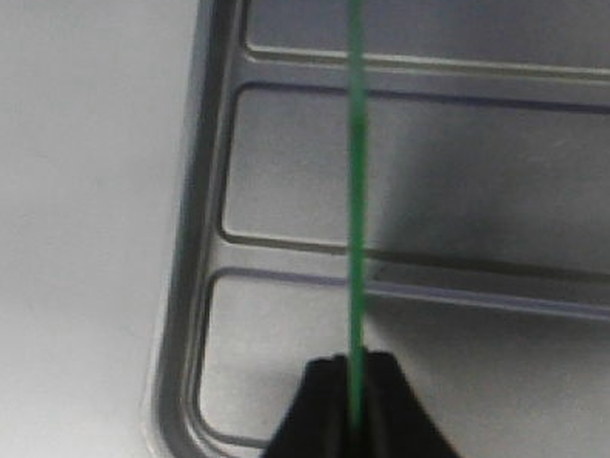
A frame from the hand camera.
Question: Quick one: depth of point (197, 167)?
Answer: Around 17.9 centimeters.

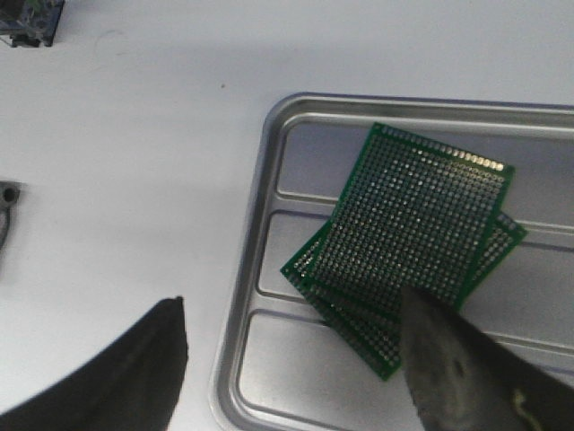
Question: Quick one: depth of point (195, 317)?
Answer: Around 19.9 centimeters.

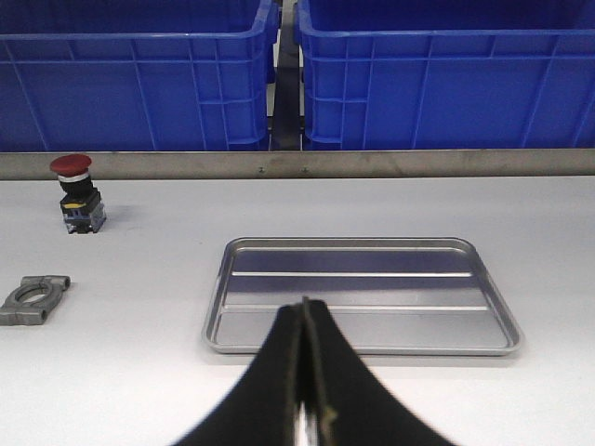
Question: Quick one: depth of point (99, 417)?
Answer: Around 29.6 centimeters.

